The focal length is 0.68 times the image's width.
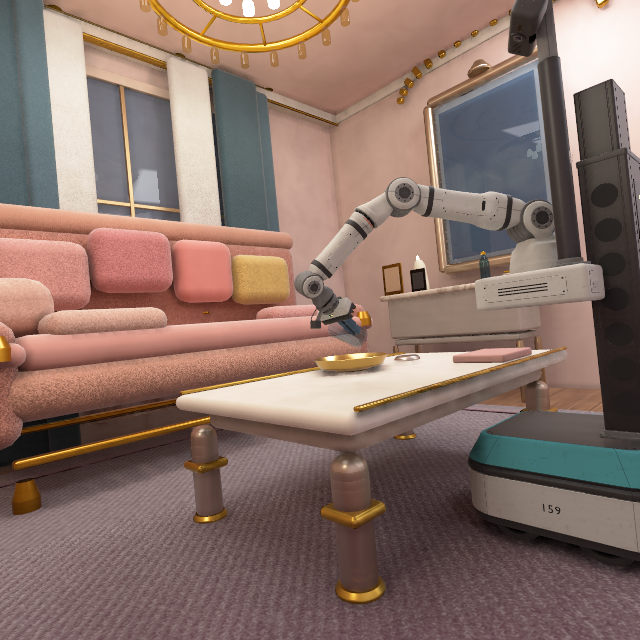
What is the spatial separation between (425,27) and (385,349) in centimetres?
286.0

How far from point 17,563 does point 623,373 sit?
1.793 meters

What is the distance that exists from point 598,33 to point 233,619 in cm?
400.0

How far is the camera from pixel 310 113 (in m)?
4.609

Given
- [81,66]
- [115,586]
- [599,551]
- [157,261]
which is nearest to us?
[599,551]

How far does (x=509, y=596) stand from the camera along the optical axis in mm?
960

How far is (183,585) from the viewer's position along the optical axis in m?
1.125

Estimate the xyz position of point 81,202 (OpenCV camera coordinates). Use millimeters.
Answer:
(-1579, -778, 2916)

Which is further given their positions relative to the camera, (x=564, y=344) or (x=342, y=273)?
(x=342, y=273)

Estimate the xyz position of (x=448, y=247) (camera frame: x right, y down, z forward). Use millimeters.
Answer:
(1133, -639, 3883)

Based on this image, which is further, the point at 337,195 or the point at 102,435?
the point at 337,195

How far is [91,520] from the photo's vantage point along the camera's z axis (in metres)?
1.610

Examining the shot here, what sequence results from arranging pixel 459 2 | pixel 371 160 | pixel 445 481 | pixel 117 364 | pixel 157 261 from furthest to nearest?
pixel 371 160
pixel 459 2
pixel 157 261
pixel 117 364
pixel 445 481

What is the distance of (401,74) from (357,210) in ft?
11.867

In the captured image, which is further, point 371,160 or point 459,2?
point 371,160

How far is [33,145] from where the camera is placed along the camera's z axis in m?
2.742

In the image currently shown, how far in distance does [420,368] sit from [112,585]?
1.149m

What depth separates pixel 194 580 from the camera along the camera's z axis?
45.02 inches

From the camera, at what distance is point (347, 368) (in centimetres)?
166.3

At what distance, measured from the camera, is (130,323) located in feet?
6.918

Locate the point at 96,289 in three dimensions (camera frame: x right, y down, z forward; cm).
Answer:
(-131.7, -18.0, 259.5)

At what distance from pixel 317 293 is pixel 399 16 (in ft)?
10.411

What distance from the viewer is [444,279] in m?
4.040
